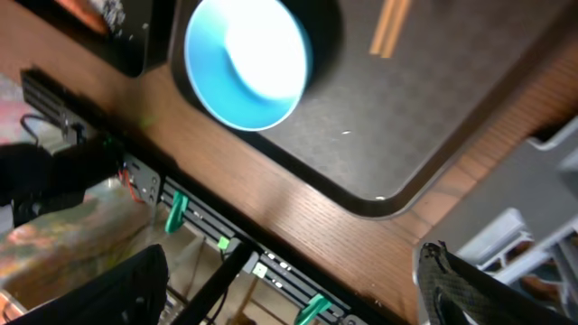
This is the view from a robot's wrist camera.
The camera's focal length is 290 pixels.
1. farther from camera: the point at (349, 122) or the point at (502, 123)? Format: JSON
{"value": "point at (349, 122)"}
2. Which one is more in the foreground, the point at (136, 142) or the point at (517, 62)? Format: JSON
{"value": "point at (517, 62)"}
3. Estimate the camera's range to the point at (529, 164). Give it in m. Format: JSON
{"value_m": 0.205}
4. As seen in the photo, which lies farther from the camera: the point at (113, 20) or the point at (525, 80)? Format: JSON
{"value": "point at (113, 20)"}
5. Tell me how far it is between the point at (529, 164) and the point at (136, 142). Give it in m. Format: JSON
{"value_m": 0.462}
